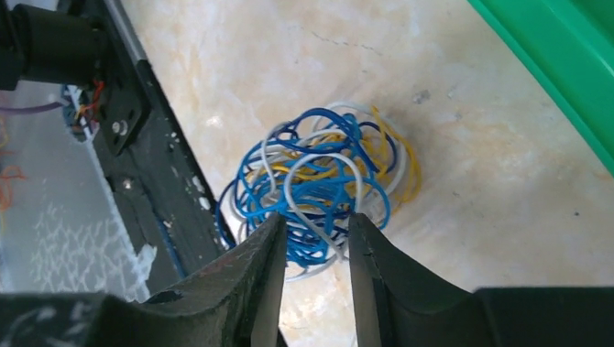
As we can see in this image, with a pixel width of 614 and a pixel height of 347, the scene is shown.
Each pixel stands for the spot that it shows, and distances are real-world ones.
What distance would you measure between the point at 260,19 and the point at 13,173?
49.5cm

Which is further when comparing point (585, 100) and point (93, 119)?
point (93, 119)

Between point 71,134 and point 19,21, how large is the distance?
0.470 ft

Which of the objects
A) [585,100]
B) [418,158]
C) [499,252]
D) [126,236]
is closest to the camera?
[585,100]

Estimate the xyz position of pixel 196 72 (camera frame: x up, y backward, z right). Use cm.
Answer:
(7.5, -29.8, -8.2)

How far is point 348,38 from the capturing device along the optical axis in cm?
21.0

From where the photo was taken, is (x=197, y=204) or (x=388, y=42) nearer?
(x=388, y=42)

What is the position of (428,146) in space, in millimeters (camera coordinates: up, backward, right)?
(13, -185, 58)

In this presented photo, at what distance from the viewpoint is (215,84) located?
28.4cm

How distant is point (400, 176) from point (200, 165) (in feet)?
0.556

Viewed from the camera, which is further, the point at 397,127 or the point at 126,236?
the point at 126,236

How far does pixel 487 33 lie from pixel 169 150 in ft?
0.822

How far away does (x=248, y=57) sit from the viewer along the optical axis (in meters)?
0.261

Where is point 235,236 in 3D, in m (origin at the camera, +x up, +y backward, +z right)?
(-0.044, -0.282, -0.049)

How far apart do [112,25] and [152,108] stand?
9.9 cm

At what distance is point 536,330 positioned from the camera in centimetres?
3.1

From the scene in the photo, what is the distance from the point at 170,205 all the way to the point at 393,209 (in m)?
0.202

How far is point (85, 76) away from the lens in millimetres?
364

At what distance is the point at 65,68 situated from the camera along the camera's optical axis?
0.349 metres

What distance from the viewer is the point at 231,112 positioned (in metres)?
0.276

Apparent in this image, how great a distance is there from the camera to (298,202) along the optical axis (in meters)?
0.163

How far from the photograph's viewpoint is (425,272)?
90mm

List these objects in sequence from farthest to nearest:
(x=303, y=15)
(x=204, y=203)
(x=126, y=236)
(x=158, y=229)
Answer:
(x=126, y=236), (x=158, y=229), (x=204, y=203), (x=303, y=15)
